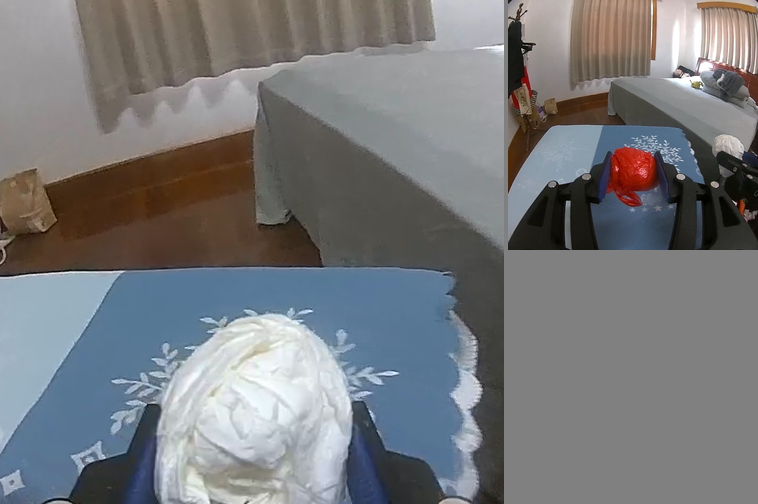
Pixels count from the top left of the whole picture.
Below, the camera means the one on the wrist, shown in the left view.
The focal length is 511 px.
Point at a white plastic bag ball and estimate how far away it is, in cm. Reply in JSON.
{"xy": [256, 449], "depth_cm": 9.7}
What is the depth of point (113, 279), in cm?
52.3
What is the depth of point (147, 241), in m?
1.849
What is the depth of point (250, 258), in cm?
158.4
